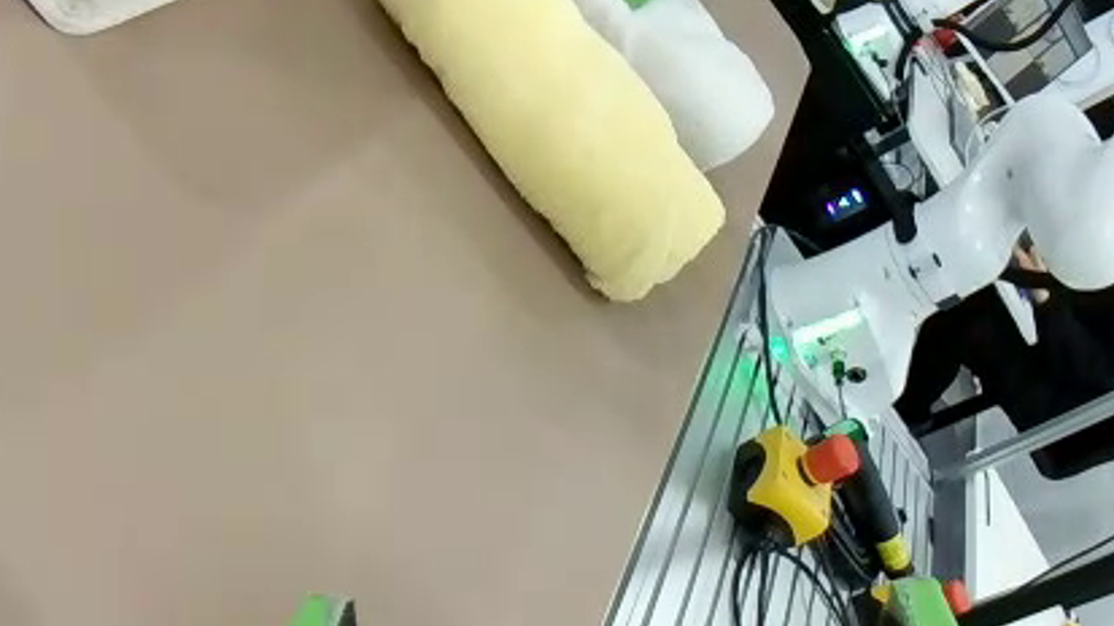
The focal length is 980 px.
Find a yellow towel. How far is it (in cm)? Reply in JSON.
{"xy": [575, 130], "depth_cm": 46.3}
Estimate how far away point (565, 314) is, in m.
0.486
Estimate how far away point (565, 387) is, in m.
0.461
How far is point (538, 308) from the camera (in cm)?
46.9
